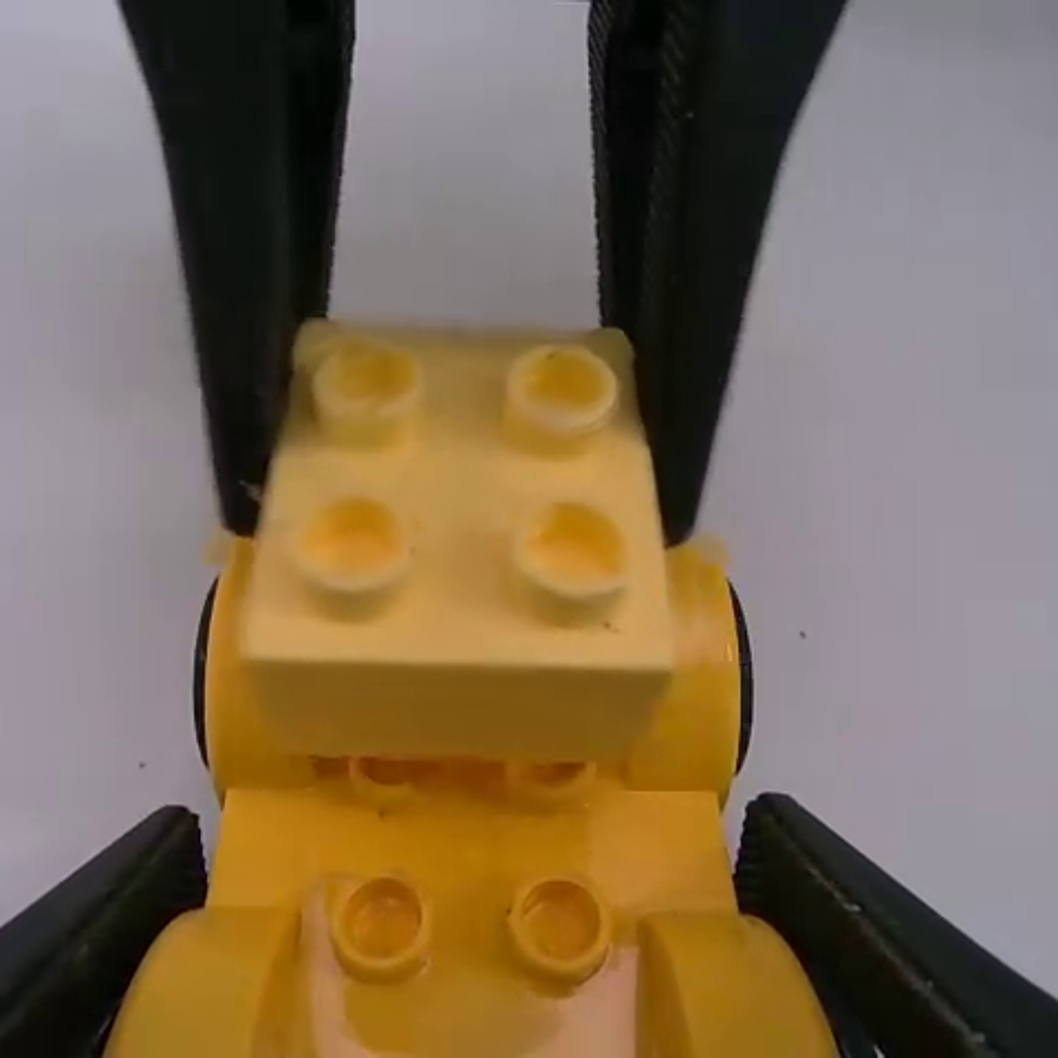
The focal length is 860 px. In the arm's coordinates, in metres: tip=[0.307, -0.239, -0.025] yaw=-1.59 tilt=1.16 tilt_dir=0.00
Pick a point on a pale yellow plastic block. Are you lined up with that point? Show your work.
Pale yellow plastic block: at (459, 589)
Going straight down, the gripper lands at: (470, 849)
Error right in the picture ≈ 0.001 m
Error up in the picture ≈ 0.007 m
Picture right, in the arm's axes = (cos(yaw), sin(yaw)) = (cos(-1.59), sin(-1.59)) = (-0.019, -1.000)
Picture up, in the arm's axes = (-sin(yaw), cos(yaw)) = (1.000, -0.019)
Move = error right × picture right + error up × picture up = 0.001 × (-0.019, -1.000) + 0.007 × (1.000, -0.019) = (0.007, -0.001) m
Target = tip + move = (0.307, -0.239) + (0.007, -0.001) = (0.314, -0.240) m
Distance to move = √(0.007² + (-0.001)²) = 0.007 m
Lined up (within 0.02 m)? 0.007 < 0.02, so yes
